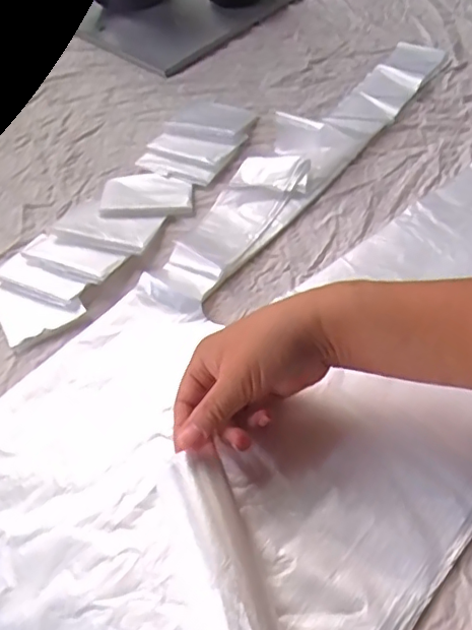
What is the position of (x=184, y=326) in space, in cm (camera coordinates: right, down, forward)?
(-3.9, 0.9, 44.3)

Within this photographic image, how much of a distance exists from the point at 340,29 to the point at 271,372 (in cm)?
54.7

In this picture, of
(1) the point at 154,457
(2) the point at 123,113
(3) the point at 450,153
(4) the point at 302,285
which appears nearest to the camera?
(1) the point at 154,457

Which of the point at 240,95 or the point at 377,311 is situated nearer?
the point at 377,311

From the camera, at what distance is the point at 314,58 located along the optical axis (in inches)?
26.64

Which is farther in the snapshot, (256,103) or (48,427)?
(256,103)

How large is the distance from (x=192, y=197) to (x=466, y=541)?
0.371 m

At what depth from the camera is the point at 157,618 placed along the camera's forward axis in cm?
32.5

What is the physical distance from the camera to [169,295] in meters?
0.464

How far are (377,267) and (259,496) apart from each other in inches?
8.11

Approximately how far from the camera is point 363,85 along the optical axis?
1.969 feet

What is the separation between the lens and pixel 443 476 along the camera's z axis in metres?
0.348

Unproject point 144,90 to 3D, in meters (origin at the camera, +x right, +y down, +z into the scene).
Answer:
(-0.106, -0.263, 0.689)

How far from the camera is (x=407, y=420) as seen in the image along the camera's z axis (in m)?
0.375

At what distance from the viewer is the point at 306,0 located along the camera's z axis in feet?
2.557

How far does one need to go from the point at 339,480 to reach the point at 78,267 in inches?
10.82

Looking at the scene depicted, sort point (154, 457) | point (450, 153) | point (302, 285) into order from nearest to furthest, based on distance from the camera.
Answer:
point (154, 457) → point (302, 285) → point (450, 153)

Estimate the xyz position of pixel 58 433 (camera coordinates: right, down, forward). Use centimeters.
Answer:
(-12.1, 8.1, 40.6)

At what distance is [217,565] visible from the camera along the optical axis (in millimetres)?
305

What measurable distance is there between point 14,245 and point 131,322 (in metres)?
0.164

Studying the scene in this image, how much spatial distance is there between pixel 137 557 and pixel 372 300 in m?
0.205

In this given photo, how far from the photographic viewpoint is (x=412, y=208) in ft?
1.606
